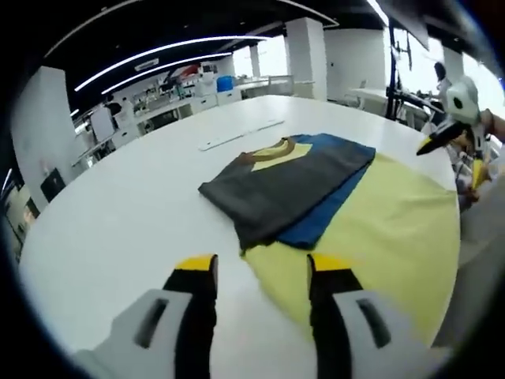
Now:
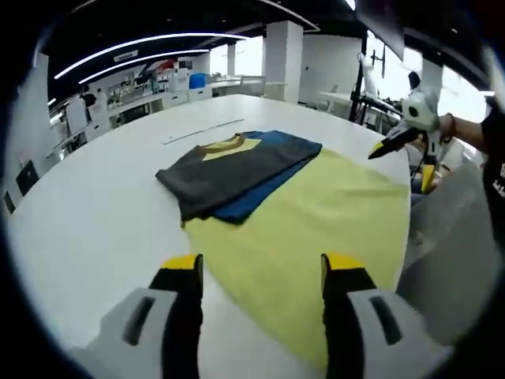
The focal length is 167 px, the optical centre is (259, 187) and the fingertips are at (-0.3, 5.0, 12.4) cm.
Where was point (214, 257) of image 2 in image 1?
[285, 291]
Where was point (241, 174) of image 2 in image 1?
[302, 188]
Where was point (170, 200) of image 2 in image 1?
[222, 222]
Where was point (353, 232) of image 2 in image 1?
[420, 249]
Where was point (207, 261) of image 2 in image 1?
[272, 292]
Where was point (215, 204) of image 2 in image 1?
[279, 228]
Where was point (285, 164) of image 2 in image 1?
[345, 174]
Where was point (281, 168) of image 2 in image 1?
[342, 179]
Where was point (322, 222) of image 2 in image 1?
[391, 241]
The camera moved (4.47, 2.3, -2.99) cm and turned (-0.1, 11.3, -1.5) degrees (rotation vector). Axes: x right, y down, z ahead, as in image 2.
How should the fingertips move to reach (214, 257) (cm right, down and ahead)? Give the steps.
Match in image 1: (285, 291)
Lens distortion: too large to triangulate
Depth ~ 16.8 cm
Right of the camera ~ -5.0 cm
Down from the camera ~ 7.7 cm
Offset = (right, down, depth) - fingertips = (-5.0, 7.7, 16.8) - (-0.3, 5.0, 12.4) = (-4.7, 2.7, 4.4) cm
Is that point where the fingertips would close? no
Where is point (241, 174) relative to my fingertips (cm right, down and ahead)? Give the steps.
Match in image 1: (302, 188)
Lens distortion: small
Corrected for the turn = (302, 188) rotated by (0.1, -11.3, 1.5) degrees = (268, 188)
Parallax in x = 268 - 241 = 27 px
Pixels from centre = 268 - 259 = 9 px
Depth = (focal length * move right - pixels from centre * move ahead) / parallax = (167 * 4.47 - 9 * (-2.99)) / 27 = (746.49 - (-26.91)) / 27 = 773.4 / 27 = 28.6 cm
Right of the camera = (x - centre x) * depth / focal length = (241 - 259) * 28.6 / 167 = -3.1 cm
Down from the camera = (y - centre y) * depth / focal length = (174 - 187) * 28.6 / 167 = -2.2 cm
Offset = (right, down, depth) - fingertips = (-3.1, -2.2, 28.6) - (-0.3, 5.0, 12.4) = (-2.8, -7.2, 16.2) cm
Is that point where the fingertips would close? no
